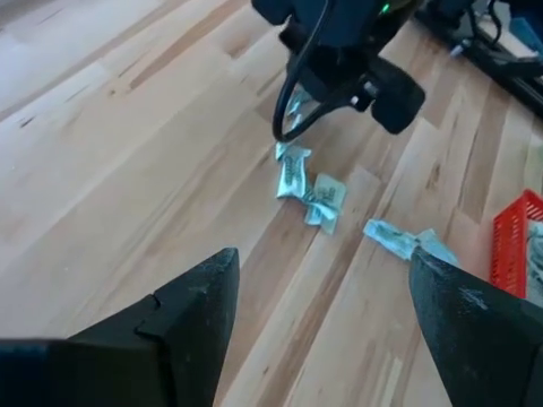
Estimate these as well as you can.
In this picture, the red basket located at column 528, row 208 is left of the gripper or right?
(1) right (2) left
(1)
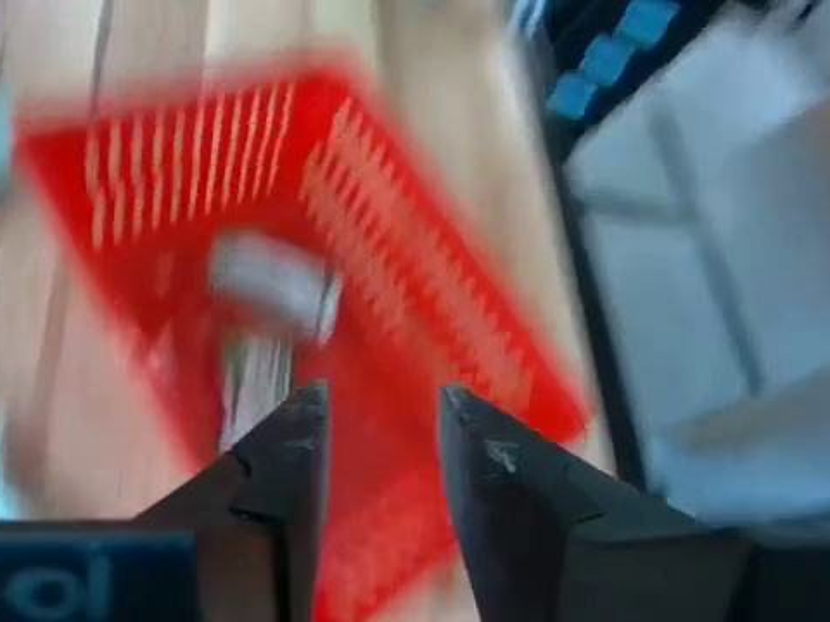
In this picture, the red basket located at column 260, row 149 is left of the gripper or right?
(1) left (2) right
(1)
